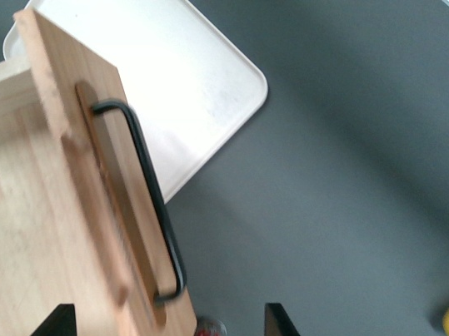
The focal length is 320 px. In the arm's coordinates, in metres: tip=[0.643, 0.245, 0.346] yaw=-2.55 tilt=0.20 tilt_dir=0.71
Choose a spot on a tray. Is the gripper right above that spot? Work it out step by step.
Tray: pixel (167, 75)
Where the gripper would land: (227, 198)
Gap right in the picture ≈ -0.088 m
Gap up in the picture ≈ 0.192 m
Picture right, in the arm's axes = (cos(yaw), sin(yaw)) = (cos(-2.55), sin(-2.55)) = (-0.830, -0.558)
Picture up, in the arm's axes = (-sin(yaw), cos(yaw)) = (0.558, -0.830)
Move = gap right * picture right + gap up * picture up = -0.088 * (-0.830, -0.558) + 0.192 * (0.558, -0.830) = (0.180, -0.110) m
Target = tip + move = (0.643, 0.245) + (0.180, -0.110) = (0.823, 0.135) m
Distance to move = sqrt(0.180^2 + (-0.110)^2) = 0.211 m
Lined up (within 0.02 m)? 0.211 >= 0.02, so no
